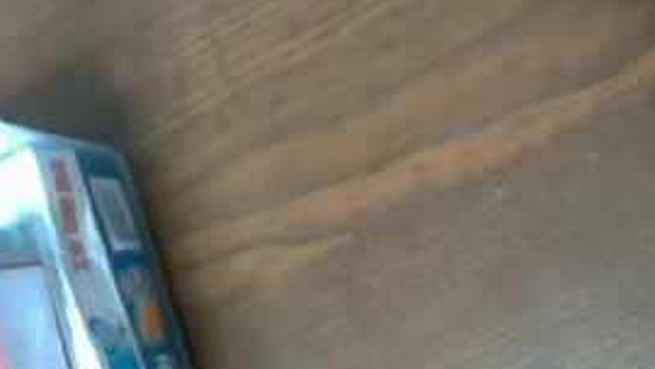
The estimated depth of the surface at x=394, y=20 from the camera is 31.6 cm.
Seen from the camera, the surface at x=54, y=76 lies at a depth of 39.8 cm.
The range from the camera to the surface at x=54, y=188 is 32.4 cm.
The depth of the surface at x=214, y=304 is 34.8 cm.
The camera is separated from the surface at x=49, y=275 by 30.8 cm.
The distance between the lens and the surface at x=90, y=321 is 31.0 cm.
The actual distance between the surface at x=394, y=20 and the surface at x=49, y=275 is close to 16.0 cm.
